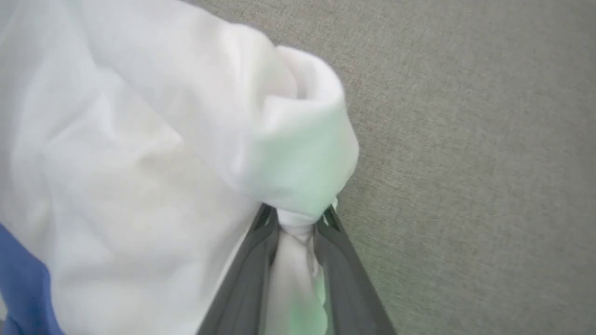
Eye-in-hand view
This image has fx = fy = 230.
Pixel column 235, row 284 is how far from the camera? Answer in centimeters. Digits only. Answer: 6.2
I'm checking: pixel column 550, row 237 further than 30 centimetres from the camera? (yes/no) Answer: No.
Please tell me the depth of pixel column 548, row 42 as seen from the camera. Answer in centimeters. Digits only. Answer: 16.8
What depth would a depth sensor at the camera report for pixel column 439, row 228? Answer in centimeters. Digits only. Answer: 12.3
Kindly provide the distance between pixel column 488, row 289 and pixel column 460, row 156. Answer in centimeters. Digits only. Answer: 7.3
Based on this photo, what's the distance between pixel column 548, row 42 and pixel column 235, row 284? Answer in centimeters. Digits only. Answer: 27.3
How far would I have to move to get from pixel column 455, row 175 to pixel column 550, row 237 in a straight line? Answer in centimeters. Digits only. Answer: 6.7
